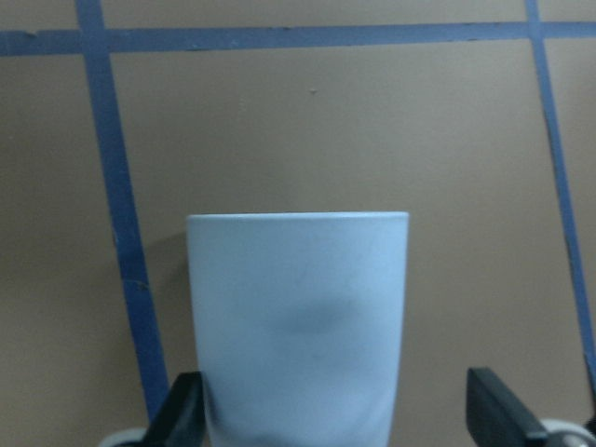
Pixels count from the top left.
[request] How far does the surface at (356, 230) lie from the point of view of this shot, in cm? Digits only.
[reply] 12.7
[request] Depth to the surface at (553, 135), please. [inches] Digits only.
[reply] 9.9
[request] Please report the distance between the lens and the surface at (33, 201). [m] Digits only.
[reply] 0.168
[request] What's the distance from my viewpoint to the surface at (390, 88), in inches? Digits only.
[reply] 8.6
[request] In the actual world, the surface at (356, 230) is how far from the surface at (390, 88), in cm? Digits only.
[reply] 11.9
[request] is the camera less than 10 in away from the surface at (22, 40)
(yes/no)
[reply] yes
